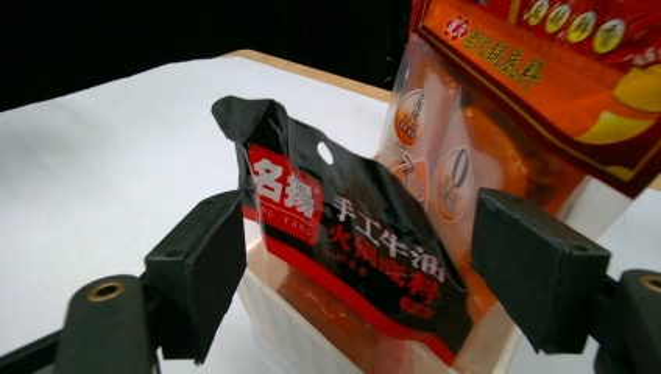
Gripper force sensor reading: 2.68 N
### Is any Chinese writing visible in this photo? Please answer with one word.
Yes

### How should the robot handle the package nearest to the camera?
It should grip the package gently but securely and lift it straight up to avoid tearing the packaging.

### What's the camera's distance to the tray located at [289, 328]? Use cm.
15.0cm.

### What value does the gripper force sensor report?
The gripper force sensor reports 2.68 N.

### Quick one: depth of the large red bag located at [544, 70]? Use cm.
11.6cm.

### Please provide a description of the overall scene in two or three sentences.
Two plastic packages, one with a black and red label and one with a red and orange label, stand in a pale container on a white surface. Both carry Chinese writing and have clear sections showing orange-red contents. Dark gripper jaws are visible on the left and right, and the background is dark.

